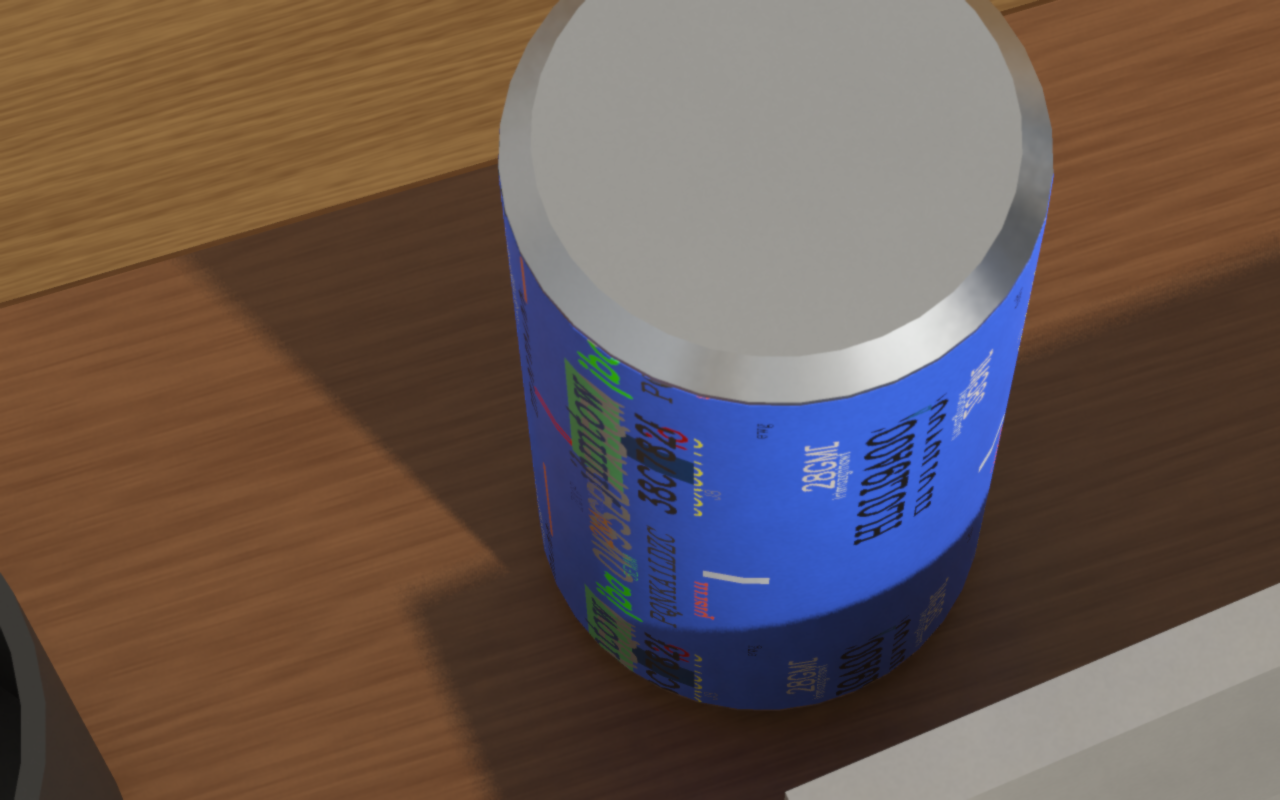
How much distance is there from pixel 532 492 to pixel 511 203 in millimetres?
119

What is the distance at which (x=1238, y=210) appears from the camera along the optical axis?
529mm

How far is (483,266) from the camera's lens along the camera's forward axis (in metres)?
0.528

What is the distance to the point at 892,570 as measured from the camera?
453 millimetres

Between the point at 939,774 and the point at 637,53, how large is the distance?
0.096 m

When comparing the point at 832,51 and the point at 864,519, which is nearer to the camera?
the point at 832,51

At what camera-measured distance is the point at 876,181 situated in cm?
39.6

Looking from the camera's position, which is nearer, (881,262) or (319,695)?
(881,262)

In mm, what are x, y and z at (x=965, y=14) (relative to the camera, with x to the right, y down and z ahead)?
(39, -46, 404)

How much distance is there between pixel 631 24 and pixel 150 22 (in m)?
1.232

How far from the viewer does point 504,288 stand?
1.726ft

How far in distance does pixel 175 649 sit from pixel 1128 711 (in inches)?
6.09

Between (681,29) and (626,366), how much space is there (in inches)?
1.68

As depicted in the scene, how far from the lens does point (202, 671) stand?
502 mm

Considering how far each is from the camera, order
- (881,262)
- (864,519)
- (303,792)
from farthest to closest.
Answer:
(303,792) > (864,519) > (881,262)

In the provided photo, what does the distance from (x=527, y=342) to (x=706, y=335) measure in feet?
0.137

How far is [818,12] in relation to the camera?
15.94 inches

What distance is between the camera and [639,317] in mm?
389

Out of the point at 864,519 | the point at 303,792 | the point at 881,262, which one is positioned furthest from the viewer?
the point at 303,792

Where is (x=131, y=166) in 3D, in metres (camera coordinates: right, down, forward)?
(-0.237, -0.109, 1.577)

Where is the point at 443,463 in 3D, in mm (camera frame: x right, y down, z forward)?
(-30, 10, 515)

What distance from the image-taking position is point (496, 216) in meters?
0.531

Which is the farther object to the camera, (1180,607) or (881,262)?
(1180,607)
